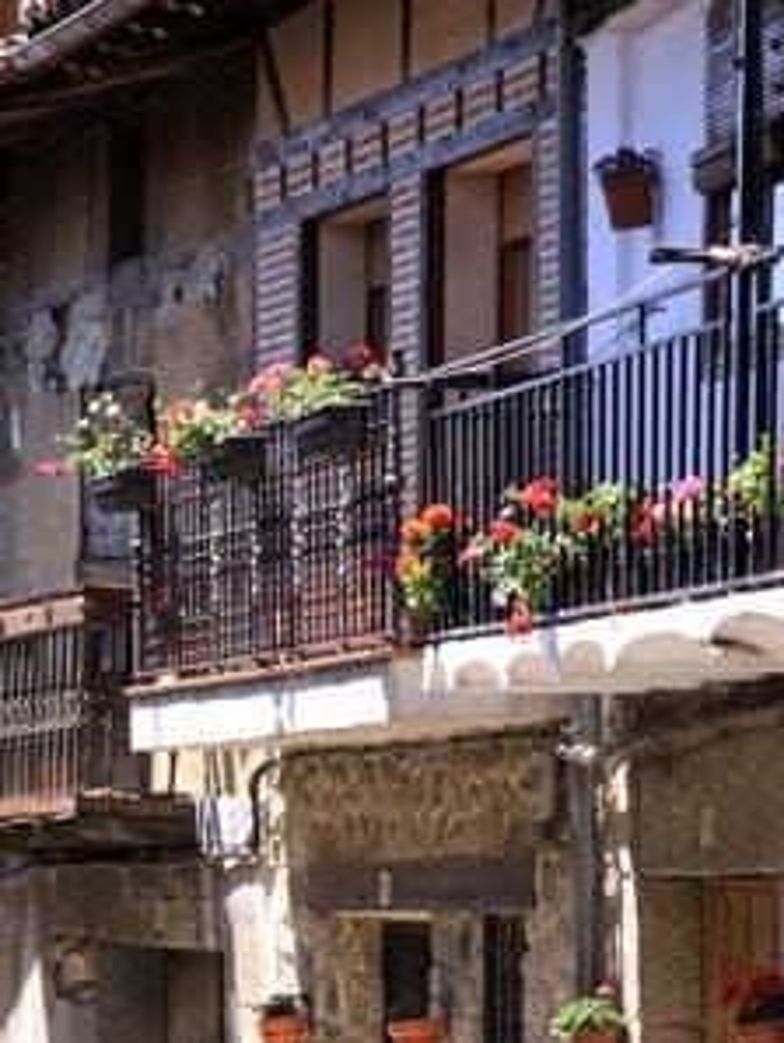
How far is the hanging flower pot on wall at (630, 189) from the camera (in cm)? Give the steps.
Endpoints: (626, 146), (626, 233)
Physical span ~ 33.8 cm
Apparent span = 233 - 146 = 87 px
Focal length ~ 4760 px
Distance from the camera = focal length * physical span / apparent span = 4760 * 33.8 / 87 = 1849.3 cm
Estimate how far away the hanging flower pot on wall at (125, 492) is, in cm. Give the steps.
Endpoints: (91, 488), (157, 488)
Physical span ~ 30.2 cm
Apparent span = 157 - 91 = 66 px
Distance from the camera = focal length * physical span / apparent span = 4760 * 30.2 / 66 = 2178.1 cm
